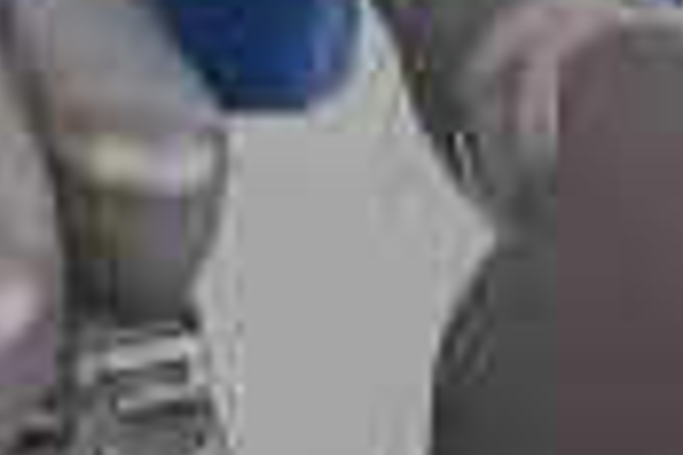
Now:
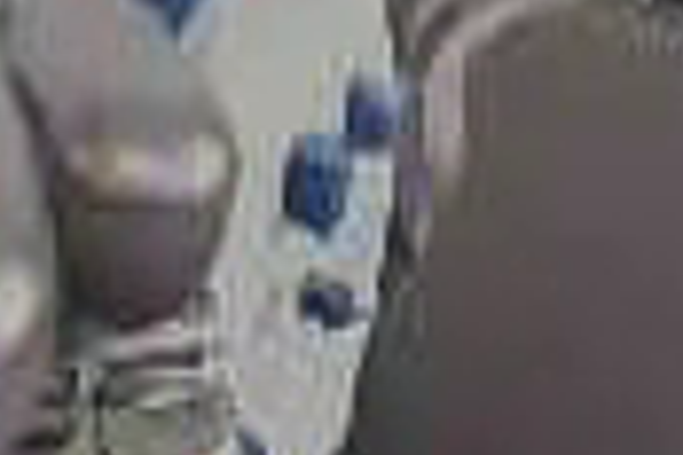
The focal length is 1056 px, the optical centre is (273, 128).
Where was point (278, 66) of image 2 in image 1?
out of view
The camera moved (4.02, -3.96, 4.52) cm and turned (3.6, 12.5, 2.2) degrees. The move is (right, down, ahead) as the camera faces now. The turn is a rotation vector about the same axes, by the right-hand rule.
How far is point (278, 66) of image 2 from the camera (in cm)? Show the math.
Match in image 1: out of view, so can't triangulate
Depth by eye ≈ 28.4 cm
